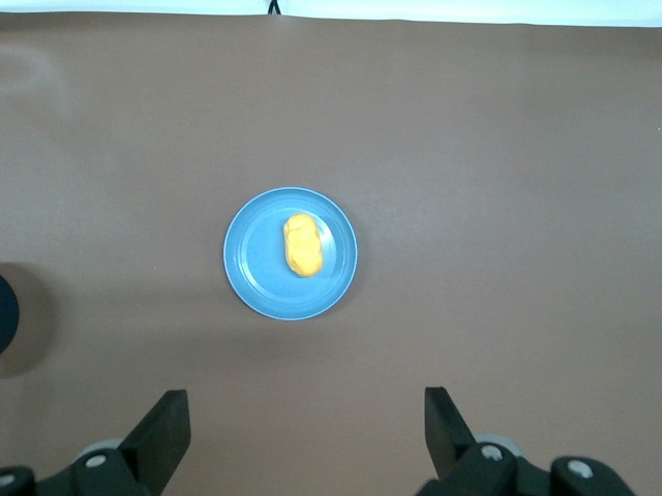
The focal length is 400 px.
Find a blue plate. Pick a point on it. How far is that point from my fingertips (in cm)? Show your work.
Where the fingertips would meet: at (307, 395), depth ≈ 16.4 cm
Blue plate: at (263, 279), depth ≈ 60.6 cm
Ahead = object depth - fingertip depth = 60.6 - 16.4 = 44.2 cm
Right of the fingertips ≈ -9.5 cm
Down from the fingertips ≈ -1.5 cm
Total distance = sqrt(ahead^2 + right^2 + down^2) = sqrt(44.2^2 + (-9.5)^2 + (-1.5)^2) = 45.2 cm
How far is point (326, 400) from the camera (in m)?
0.62
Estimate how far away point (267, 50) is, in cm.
61.1
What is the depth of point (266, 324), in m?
0.62
